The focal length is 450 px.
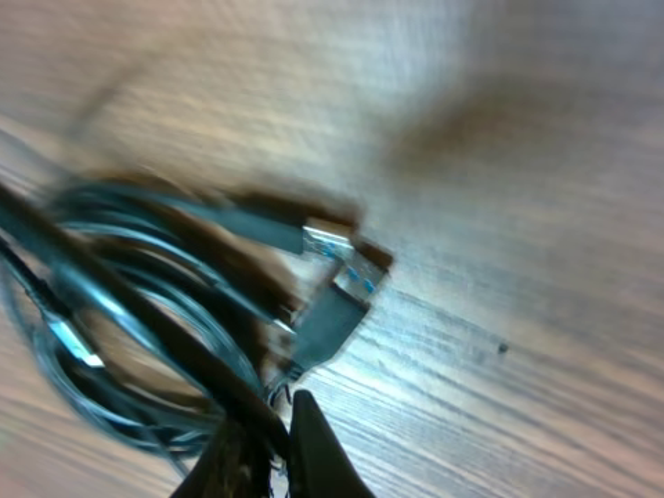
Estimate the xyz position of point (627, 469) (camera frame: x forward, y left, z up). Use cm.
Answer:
(14.6, -9.0, -6.7)

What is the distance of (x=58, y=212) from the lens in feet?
0.51

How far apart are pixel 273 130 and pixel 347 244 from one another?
39mm

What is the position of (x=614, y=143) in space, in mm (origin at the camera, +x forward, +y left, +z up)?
(107, -63, 24)

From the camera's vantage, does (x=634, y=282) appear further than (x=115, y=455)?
No

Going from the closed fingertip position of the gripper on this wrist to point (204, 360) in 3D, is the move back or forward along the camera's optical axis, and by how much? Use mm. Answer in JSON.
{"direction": "back", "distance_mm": 20}

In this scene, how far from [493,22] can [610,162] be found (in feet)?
0.14

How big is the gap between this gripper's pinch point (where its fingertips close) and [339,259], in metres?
0.05

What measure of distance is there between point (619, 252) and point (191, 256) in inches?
4.78

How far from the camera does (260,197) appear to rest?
5.41 inches

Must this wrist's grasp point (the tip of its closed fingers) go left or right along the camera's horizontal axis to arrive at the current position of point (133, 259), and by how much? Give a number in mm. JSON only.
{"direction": "left", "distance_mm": 60}

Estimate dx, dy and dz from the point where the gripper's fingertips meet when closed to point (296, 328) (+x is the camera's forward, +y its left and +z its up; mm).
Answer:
(44, 1, 10)

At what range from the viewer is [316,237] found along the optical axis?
0.13m

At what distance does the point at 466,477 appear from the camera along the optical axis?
0.17 meters

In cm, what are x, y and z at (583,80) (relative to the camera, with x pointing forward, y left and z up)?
(10.3, -5.5, 3.7)

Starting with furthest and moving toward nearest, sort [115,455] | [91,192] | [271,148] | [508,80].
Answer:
[115,455] > [91,192] > [271,148] > [508,80]

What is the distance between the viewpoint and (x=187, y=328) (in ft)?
0.52

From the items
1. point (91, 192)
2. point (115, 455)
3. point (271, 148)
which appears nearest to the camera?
point (271, 148)

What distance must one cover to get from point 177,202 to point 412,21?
0.09 m

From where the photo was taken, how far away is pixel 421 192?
0.407ft

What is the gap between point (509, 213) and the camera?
0.396ft

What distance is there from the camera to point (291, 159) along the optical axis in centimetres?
12.9

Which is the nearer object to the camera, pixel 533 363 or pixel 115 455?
pixel 533 363

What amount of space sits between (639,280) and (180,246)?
0.428ft

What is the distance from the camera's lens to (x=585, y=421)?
142 millimetres

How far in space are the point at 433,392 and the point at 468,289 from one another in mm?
42
